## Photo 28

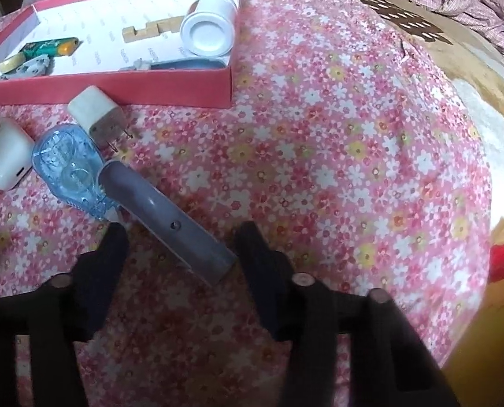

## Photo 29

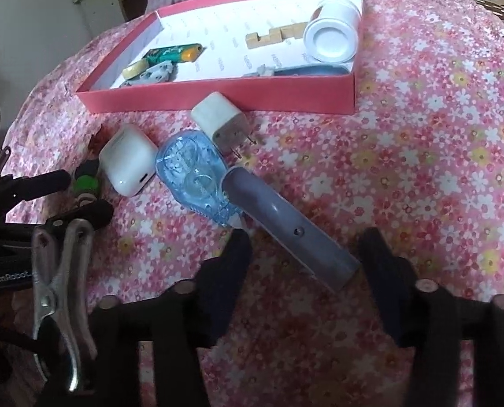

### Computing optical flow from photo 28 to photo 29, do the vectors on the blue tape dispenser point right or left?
right

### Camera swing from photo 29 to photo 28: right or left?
right

